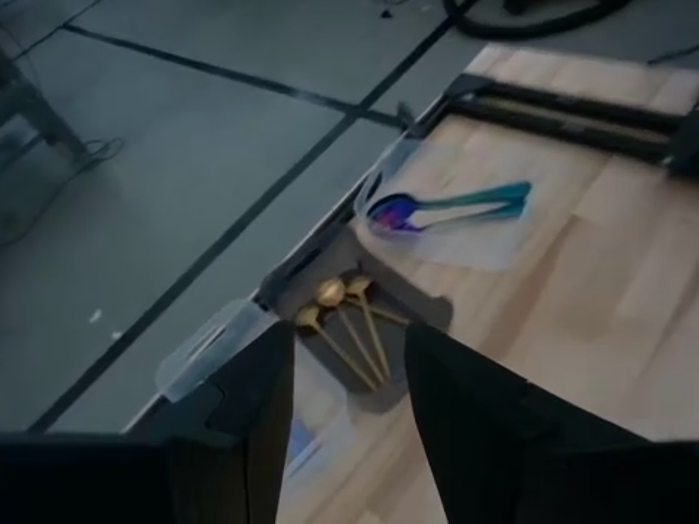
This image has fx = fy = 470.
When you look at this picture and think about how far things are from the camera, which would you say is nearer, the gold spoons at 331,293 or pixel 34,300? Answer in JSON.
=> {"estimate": "gold spoons at 331,293"}
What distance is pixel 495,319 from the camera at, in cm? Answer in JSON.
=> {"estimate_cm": 54.4}
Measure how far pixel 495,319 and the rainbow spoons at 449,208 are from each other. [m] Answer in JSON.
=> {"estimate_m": 0.178}
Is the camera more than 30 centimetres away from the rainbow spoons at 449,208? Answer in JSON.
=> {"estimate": true}
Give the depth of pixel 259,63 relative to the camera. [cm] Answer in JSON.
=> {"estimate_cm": 274.4}
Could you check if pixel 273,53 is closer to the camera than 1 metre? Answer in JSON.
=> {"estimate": false}
